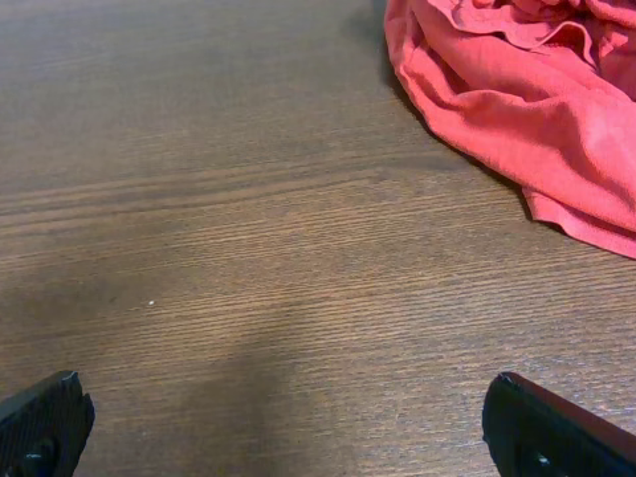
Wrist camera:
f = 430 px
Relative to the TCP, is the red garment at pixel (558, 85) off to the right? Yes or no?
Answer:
yes
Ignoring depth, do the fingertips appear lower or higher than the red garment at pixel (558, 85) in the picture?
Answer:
lower
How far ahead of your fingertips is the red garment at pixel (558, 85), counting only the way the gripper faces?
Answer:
6.4 in
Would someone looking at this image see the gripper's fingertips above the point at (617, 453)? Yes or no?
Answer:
yes
